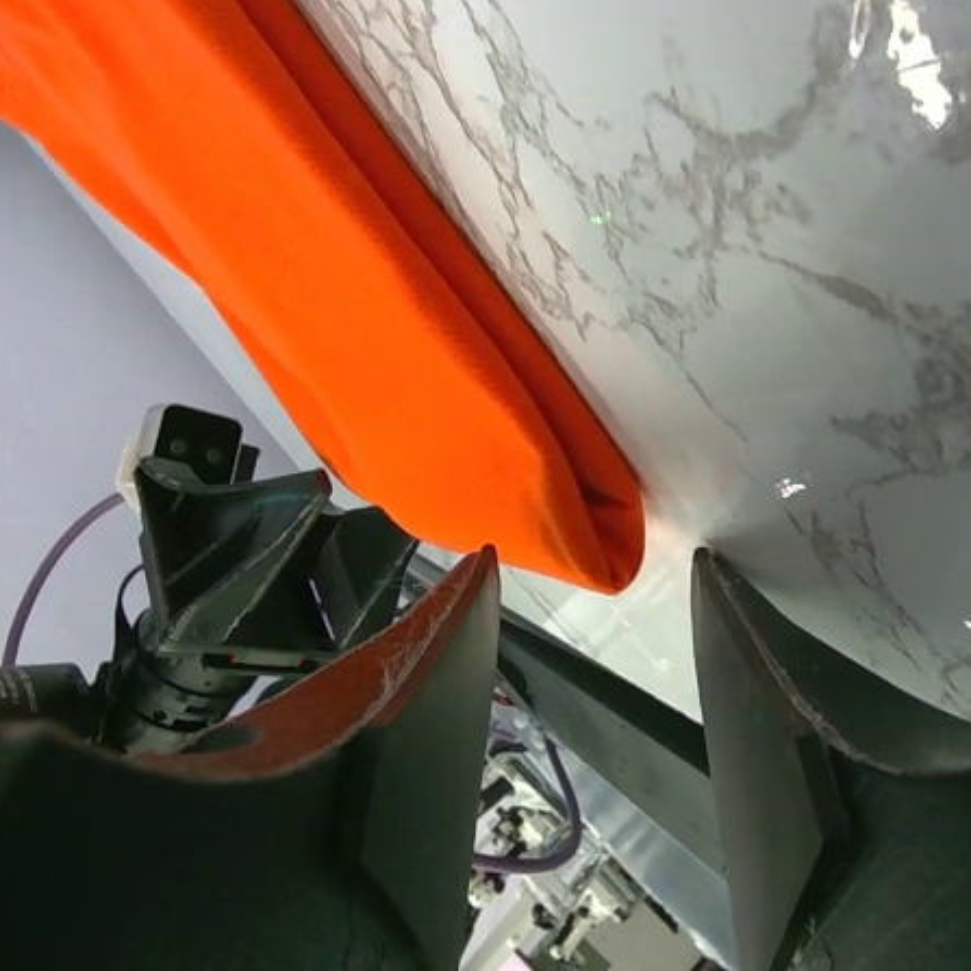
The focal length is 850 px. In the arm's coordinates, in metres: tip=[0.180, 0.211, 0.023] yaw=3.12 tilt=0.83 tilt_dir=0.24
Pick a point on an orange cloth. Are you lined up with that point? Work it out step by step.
Orange cloth: at (144, 48)
Where the gripper would land, going straight down: (612, 555)
Error right in the image ≈ -0.111 m
Error up in the image ≈ 0.047 m
Image right, in the arm's axes = (cos(yaw), sin(yaw)) = (cos(3.12), sin(3.12)) = (-1.000, 0.022)
Image up, in the arm's axes = (-sin(yaw), cos(yaw)) = (-0.022, -1.000)
Move = error right * image right + error up * image up = -0.111 * (-1.000, 0.022) + 0.047 * (-0.022, -1.000) = (0.110, -0.049) m
New position = tip + move = (0.180, 0.211) + (0.110, -0.049) = (0.290, 0.162) m
Length of the move = sqrt(0.110^2 + (-0.049)^2) = 0.120 m
Lined up (within 0.02 m)? 0.120 >= 0.02, so no
